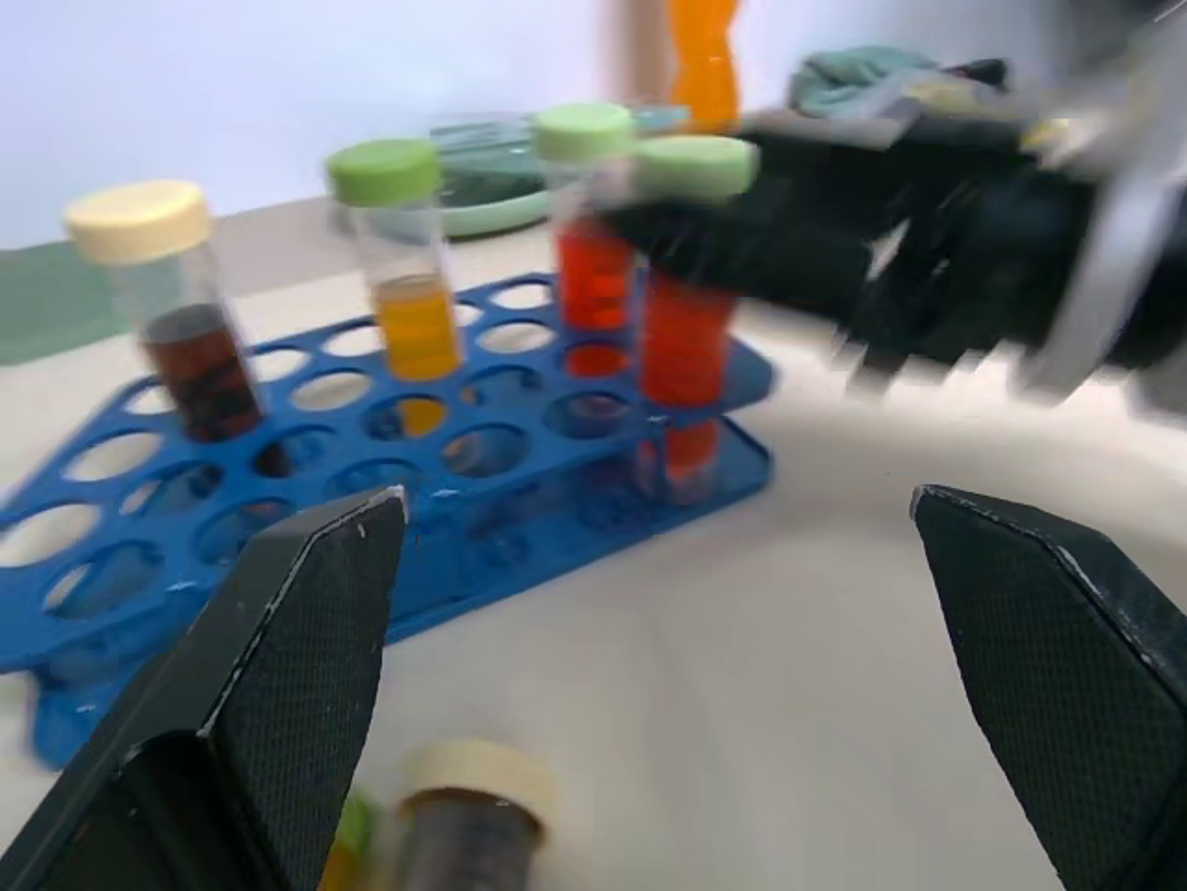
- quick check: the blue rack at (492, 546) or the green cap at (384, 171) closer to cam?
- It looks like the green cap is nearer.
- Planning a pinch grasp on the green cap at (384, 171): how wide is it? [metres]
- I'd say 0.032 metres.
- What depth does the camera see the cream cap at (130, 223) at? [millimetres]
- About 194 millimetres.
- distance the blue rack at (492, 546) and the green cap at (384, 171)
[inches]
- Just about 4.8 inches.
